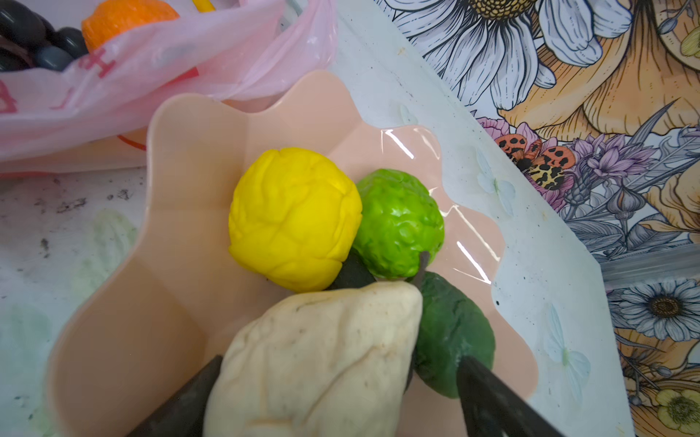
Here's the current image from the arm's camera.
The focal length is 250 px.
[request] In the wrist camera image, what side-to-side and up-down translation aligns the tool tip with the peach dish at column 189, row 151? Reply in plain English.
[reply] The sideways and vertical offset from the gripper's axis to the peach dish at column 189, row 151 is 0.069 m left and 0.068 m up.
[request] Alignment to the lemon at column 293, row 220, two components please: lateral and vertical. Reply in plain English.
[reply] For a straight-on approach to the lemon at column 293, row 220, shift the end effector 0.020 m left and 0.044 m up.
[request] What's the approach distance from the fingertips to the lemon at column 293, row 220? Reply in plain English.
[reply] For the fingertips to be even with the lemon at column 293, row 220, the arm must advance 0.036 m.
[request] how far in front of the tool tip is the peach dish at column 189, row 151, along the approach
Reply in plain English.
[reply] The forward offset of the peach dish at column 189, row 151 from the gripper's fingertips along the gripper's pointing direction is 0.055 m.
